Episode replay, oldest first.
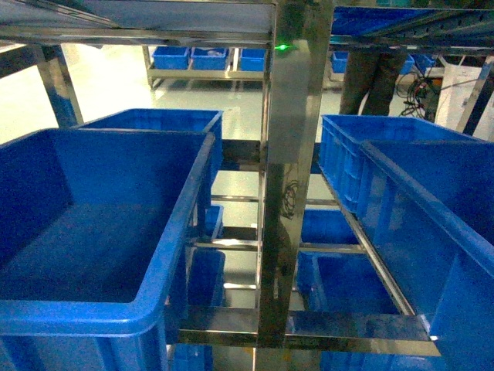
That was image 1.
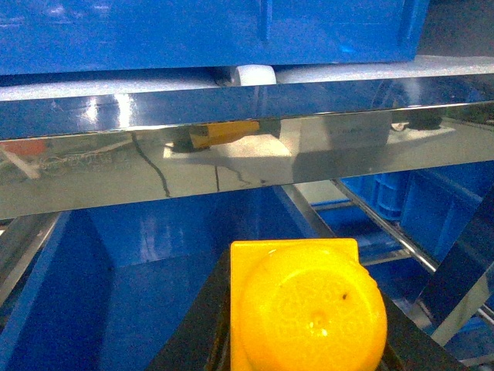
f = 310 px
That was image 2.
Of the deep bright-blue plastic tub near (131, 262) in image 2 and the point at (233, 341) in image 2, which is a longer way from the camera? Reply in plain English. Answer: Between the deep bright-blue plastic tub near (131, 262) in image 2 and the point at (233, 341) in image 2, the object deeper in the scene is the deep bright-blue plastic tub near (131, 262) in image 2.
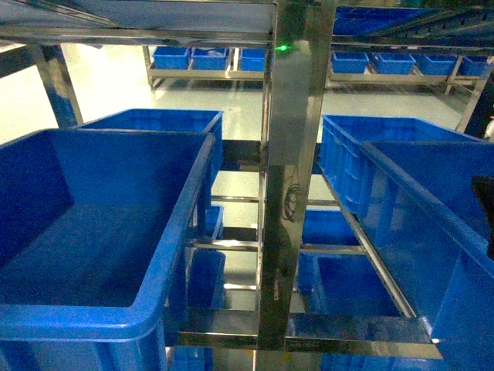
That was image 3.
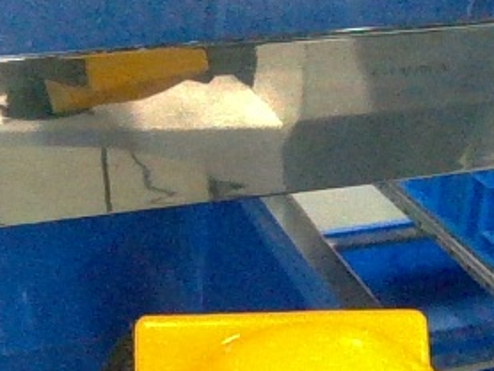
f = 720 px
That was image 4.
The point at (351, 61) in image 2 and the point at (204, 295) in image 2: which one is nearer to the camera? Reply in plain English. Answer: Checking the point at (351, 61) in image 2 against the point at (204, 295) in image 2, the one with less depth is the point at (204, 295) in image 2.
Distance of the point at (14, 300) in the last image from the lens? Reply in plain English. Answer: From the look of it, the point at (14, 300) in the last image is 59.9 centimetres from the camera.
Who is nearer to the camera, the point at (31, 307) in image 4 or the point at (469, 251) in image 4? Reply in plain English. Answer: Depth-wise, of the point at (31, 307) in image 4 and the point at (469, 251) in image 4, the nearer is the point at (31, 307) in image 4.
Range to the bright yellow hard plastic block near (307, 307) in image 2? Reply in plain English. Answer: From the lens, the bright yellow hard plastic block near (307, 307) in image 2 is about 6.0 centimetres away.
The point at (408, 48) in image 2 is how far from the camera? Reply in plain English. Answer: The z-distance from the camera to the point at (408, 48) in image 2 is 22.1 centimetres.
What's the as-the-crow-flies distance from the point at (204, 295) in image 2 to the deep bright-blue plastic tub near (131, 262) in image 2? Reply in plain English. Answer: From the point at (204, 295) in image 2 to the deep bright-blue plastic tub near (131, 262) in image 2 it is 60.4 centimetres.
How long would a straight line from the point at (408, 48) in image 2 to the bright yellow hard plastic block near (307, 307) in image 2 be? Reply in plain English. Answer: The point at (408, 48) in image 2 and the bright yellow hard plastic block near (307, 307) in image 2 sit about 22.6 centimetres from each other.
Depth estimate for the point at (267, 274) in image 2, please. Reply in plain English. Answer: The range from the camera to the point at (267, 274) in image 2 is 6.5 centimetres.
